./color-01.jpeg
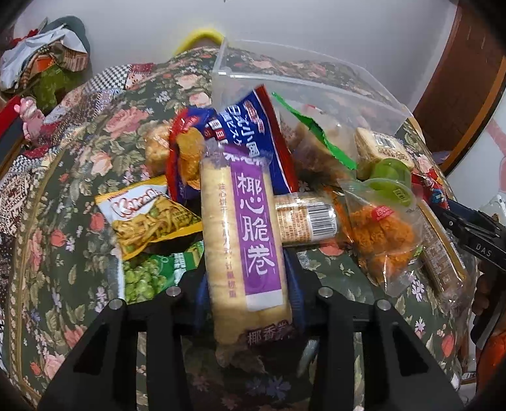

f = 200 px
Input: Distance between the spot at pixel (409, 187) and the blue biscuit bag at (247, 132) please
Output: 15cm
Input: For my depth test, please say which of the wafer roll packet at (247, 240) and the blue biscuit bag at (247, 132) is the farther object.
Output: the blue biscuit bag
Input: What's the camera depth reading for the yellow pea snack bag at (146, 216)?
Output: 13cm
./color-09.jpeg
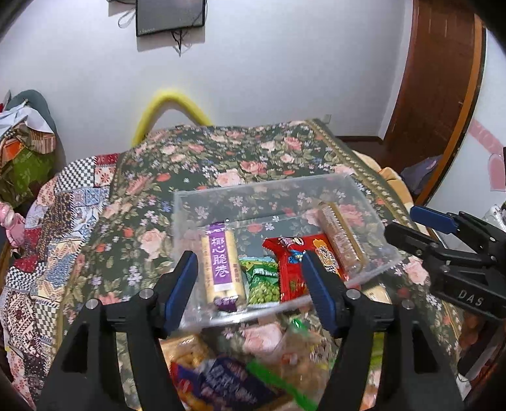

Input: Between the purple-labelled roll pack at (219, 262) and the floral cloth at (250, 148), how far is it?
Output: 36cm
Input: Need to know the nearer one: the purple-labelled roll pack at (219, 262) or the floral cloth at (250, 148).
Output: the purple-labelled roll pack
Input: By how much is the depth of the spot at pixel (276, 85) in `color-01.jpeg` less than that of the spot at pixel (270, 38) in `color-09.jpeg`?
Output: 79cm
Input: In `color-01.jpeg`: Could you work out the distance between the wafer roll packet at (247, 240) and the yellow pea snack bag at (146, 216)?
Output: 8cm
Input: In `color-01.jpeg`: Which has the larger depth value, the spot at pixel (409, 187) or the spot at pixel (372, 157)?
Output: the spot at pixel (372, 157)
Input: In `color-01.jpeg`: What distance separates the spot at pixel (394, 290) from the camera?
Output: 11cm
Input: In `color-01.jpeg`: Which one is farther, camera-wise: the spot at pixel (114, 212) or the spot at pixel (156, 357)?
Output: the spot at pixel (114, 212)
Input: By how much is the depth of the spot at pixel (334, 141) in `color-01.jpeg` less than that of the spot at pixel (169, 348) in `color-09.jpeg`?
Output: 4cm
